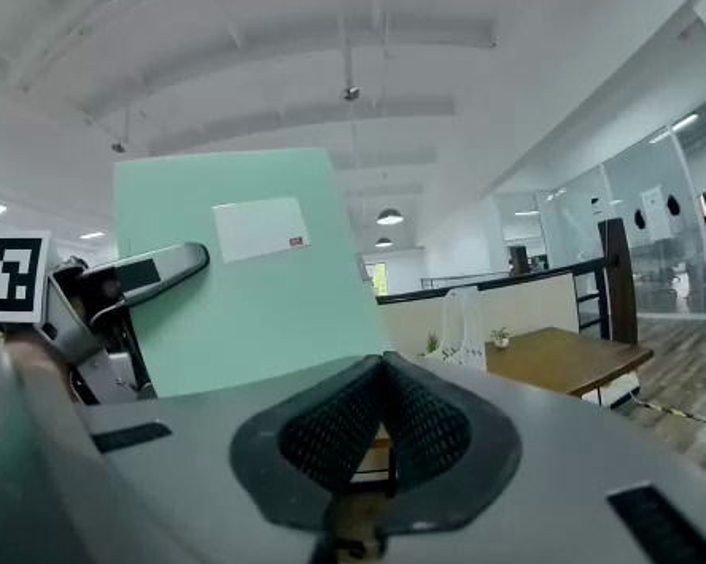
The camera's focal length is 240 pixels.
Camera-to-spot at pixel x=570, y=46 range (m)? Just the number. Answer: 0.76
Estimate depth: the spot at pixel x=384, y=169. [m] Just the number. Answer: 4.58
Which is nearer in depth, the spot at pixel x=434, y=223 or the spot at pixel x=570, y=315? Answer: spot at pixel x=570, y=315
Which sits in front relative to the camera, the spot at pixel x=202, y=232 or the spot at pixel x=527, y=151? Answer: spot at pixel x=202, y=232
